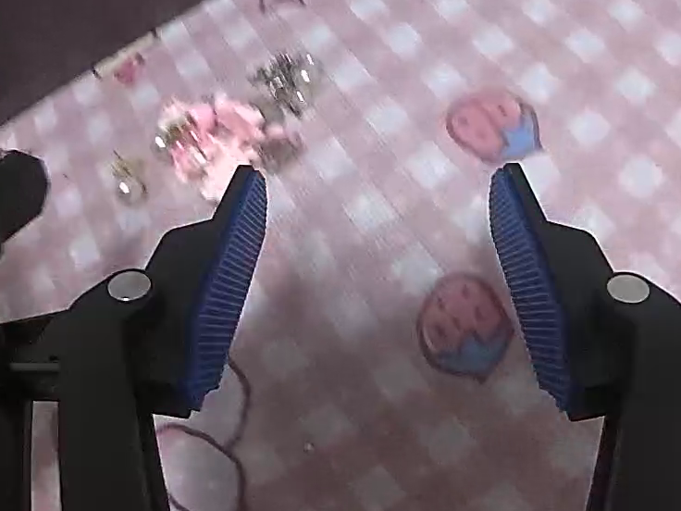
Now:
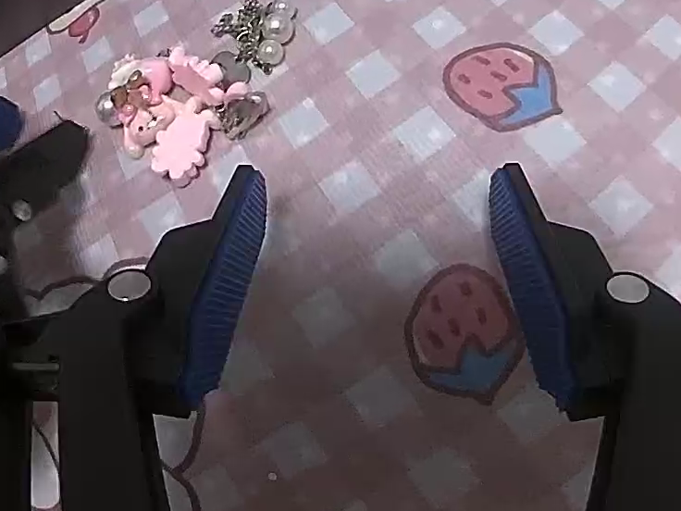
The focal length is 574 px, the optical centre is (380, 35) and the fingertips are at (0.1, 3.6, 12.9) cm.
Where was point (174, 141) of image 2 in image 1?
[222, 173]
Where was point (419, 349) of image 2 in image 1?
[428, 339]
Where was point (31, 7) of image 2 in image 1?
[79, 52]
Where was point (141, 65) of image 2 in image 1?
[188, 107]
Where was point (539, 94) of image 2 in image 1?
[525, 135]
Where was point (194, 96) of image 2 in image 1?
[237, 136]
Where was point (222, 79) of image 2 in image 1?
[261, 121]
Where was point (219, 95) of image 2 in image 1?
[259, 135]
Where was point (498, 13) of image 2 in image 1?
[491, 66]
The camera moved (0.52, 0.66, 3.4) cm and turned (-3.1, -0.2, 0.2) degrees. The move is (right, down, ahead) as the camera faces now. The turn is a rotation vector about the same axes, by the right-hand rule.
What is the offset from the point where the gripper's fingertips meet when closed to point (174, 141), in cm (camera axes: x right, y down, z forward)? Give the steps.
Same point in image 1: (222, 173)
Lens distortion: small
With the camera's turn undone = (222, 173) rotated by (3.1, 0.2, -0.2) degrees = (226, 141)
Parallax in x = 226 - 174 = 52 px
Pixels from centre = 226 - 380 = -154 px
Depth = (focal length * move right - pixels from centre * move ahead) / parallax = (574 * 0.52 - (-154) * 3.4) / 52 = (298.48 - (-523.6)) / 52 = 822.08 / 52 = 15.8 cm
Right of the camera ~ -6.0 cm
Down from the camera ~ 3.1 cm
From the fingertips = (right, down, depth) - fingertips = (-6.0, 3.1, 15.8) - (0.1, 3.6, 12.9) = (-6.1, -0.5, 2.9) cm
Between the fingers? no
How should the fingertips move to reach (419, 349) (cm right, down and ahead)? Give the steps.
Same point in image 1: (428, 339)
Lens distortion: significant, but it mostly cancels in the depth
With the camera's turn undone = (428, 339) rotated by (3.1, 0.2, -0.2) degrees = (430, 300)
Parallax in y = 300 - 349 = -49 px
Pixels from centre = 300 - 35 = 265 px
Depth = (focal length * move down - pixels from centre * move ahead) / parallax = (574 * 0.66 - 265 * 3.4) / (-49) = (378.84 - 901) / (-49) = -522.16 / (-49) = 10.7 cm
Right of the camera ~ 0.8 cm
Down from the camera ~ 6.6 cm
From the fingertips = (right, down, depth) - fingertips = (0.8, 6.6, 10.7) - (0.1, 3.6, 12.9) = (0.7, 3.0, -2.2) cm
Between the fingers? no
